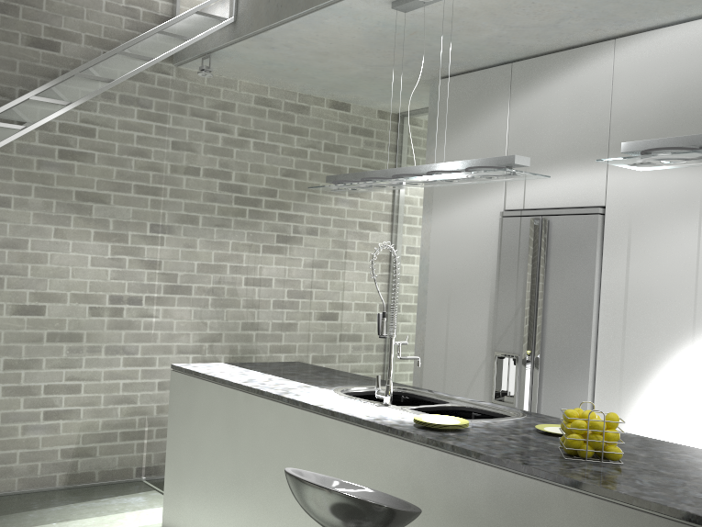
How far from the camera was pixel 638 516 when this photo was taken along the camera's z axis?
229 centimetres

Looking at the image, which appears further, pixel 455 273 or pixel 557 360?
pixel 455 273

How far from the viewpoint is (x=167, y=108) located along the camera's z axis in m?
5.84

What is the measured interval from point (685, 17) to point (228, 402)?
3.11m

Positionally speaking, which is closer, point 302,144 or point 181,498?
point 181,498

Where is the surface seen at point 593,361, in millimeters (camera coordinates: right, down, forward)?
(1374, 556, 4661)

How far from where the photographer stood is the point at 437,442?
293cm

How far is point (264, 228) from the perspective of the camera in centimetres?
636

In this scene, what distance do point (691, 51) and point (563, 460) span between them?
2597 mm

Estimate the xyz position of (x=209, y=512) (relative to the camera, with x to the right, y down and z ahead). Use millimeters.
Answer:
(-745, 1314, 4247)

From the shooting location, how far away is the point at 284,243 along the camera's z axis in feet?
21.2

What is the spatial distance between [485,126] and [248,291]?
220cm

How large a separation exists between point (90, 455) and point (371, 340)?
2564 mm

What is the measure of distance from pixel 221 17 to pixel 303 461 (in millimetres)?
2929

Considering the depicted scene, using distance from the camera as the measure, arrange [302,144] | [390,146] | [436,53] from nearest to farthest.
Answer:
[436,53]
[302,144]
[390,146]

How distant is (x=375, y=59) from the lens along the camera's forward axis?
5.44 meters

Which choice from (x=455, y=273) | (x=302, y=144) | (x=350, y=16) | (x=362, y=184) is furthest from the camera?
(x=302, y=144)

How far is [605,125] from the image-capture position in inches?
185

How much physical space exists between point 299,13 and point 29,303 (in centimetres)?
257

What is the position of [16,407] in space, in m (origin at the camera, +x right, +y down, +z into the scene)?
(-2.19, 0.94, 5.24)

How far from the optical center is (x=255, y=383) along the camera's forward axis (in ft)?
13.5

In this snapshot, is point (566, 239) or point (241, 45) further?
point (241, 45)

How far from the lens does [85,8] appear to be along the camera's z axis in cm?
547
